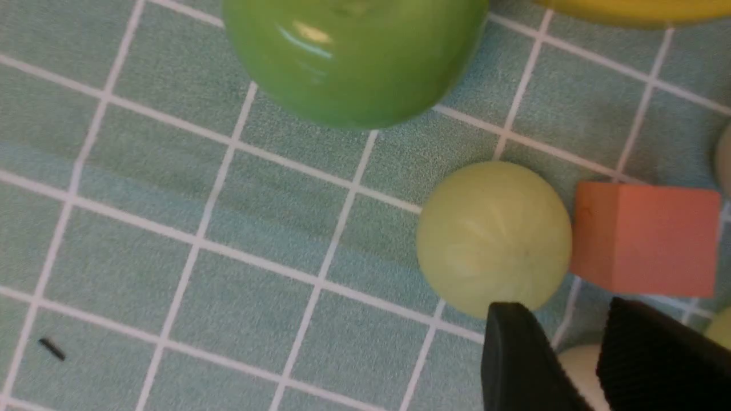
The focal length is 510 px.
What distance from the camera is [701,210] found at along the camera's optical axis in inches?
6.74

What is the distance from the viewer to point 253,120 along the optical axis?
19.5 centimetres

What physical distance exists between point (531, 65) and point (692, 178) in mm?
79

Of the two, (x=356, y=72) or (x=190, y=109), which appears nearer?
(x=356, y=72)

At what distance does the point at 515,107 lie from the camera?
201 millimetres

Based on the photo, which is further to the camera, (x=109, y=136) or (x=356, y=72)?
(x=109, y=136)

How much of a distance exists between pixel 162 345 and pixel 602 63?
201mm

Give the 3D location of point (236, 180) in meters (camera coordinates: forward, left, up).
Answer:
(0.195, 0.050, 0.012)

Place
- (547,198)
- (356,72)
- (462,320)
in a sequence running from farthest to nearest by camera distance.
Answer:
1. (462,320)
2. (547,198)
3. (356,72)

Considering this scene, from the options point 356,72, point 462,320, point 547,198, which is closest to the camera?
point 356,72

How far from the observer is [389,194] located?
19.9 cm

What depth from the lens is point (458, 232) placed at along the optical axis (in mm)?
171

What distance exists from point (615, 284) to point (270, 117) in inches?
5.31

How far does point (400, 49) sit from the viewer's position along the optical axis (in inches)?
5.23

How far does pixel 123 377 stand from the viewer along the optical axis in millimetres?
196

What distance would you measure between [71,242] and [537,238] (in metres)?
0.167

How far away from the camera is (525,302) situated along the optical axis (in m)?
0.174

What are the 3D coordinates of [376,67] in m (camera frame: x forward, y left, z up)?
(0.134, -0.002, 0.038)

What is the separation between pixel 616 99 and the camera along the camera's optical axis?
0.204 m

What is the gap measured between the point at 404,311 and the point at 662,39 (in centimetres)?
14.8

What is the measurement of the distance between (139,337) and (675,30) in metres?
0.239

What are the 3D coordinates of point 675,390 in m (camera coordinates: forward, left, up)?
(0.093, -0.055, -0.032)
